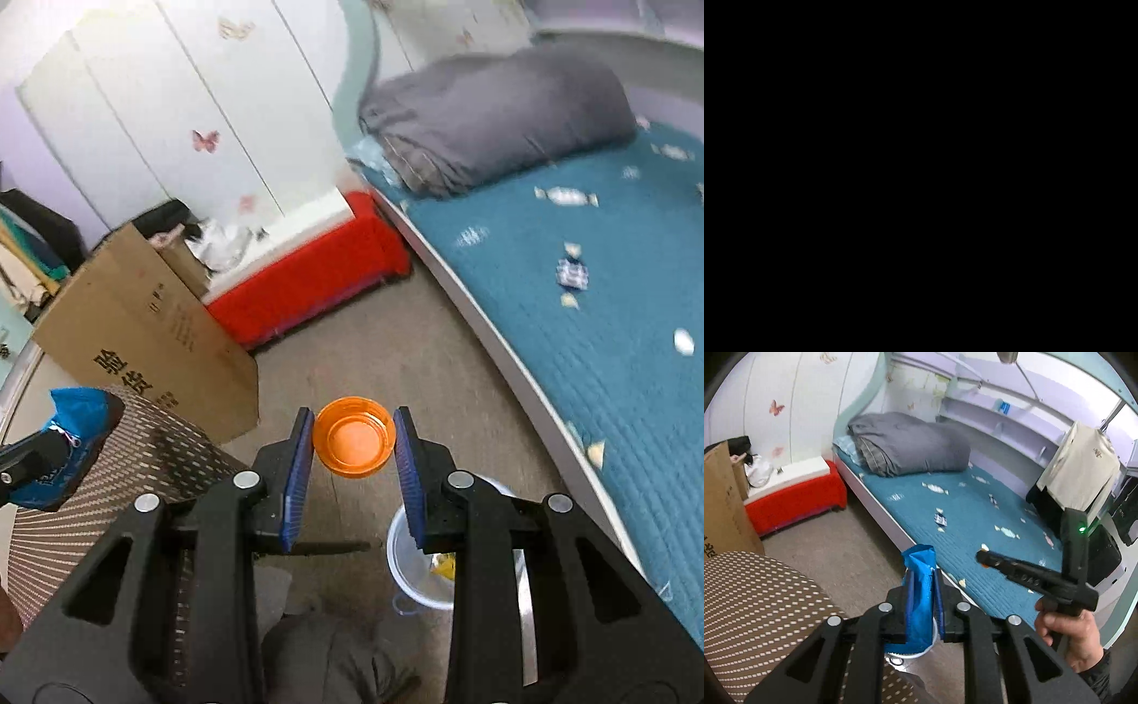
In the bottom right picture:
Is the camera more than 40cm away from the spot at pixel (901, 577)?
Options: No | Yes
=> Yes
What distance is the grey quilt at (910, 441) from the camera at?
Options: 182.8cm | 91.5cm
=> 91.5cm
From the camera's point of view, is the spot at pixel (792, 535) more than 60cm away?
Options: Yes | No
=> Yes
